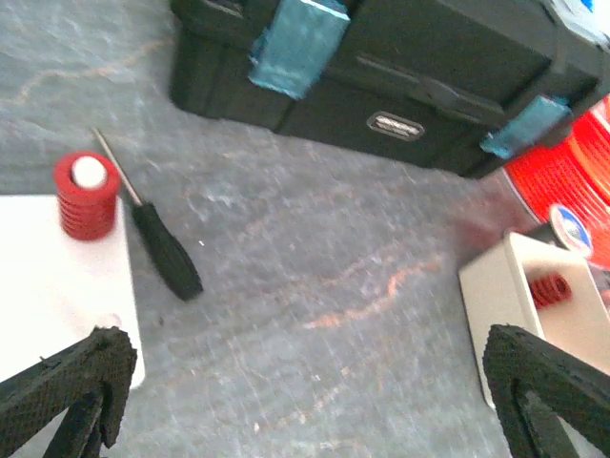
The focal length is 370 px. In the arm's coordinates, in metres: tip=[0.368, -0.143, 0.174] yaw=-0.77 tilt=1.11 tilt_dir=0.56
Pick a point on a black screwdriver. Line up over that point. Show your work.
Black screwdriver: pixel (174, 266)
Spot straight below the gripper: (193, 434)
Offset right in the picture ~ -0.033 m
Offset up in the picture ~ 0.099 m
Picture right, in the arm's axes = (cos(yaw), sin(yaw)) = (cos(-0.77), sin(-0.77)) = (0.718, -0.696)
Picture up, in the arm's axes = (-sin(yaw), cos(yaw)) = (0.696, 0.718)
Move = offset right * picture right + offset up * picture up = -0.033 * (0.718, -0.696) + 0.099 * (0.696, 0.718) = (0.045, 0.094) m
Target = tip + move = (0.368, -0.143) + (0.045, 0.094) = (0.413, -0.049) m
Length of the move = sqrt(0.045**2 + 0.094**2) = 0.104 m
Lined up to begin with (within 0.02 m)? 0.104 >= 0.02, so no
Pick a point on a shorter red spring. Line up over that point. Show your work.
Shorter red spring: pixel (88, 210)
Spot straight below the gripper: (193, 434)
Offset right in the picture ~ -0.086 m
Offset up in the picture ~ 0.098 m
Picture right, in the arm's axes = (cos(yaw), sin(yaw)) = (cos(-0.77), sin(-0.77)) = (0.718, -0.696)
Picture up, in the arm's axes = (-sin(yaw), cos(yaw)) = (0.696, 0.718)
Move = offset right * picture right + offset up * picture up = -0.086 * (0.718, -0.696) + 0.098 * (0.696, 0.718) = (0.006, 0.130) m
Target = tip + move = (0.368, -0.143) + (0.006, 0.130) = (0.374, -0.013) m
Length of the move = sqrt(0.006**2 + 0.130**2) = 0.130 m
Lined up to begin with (within 0.02 m)? 0.130 >= 0.02, so no
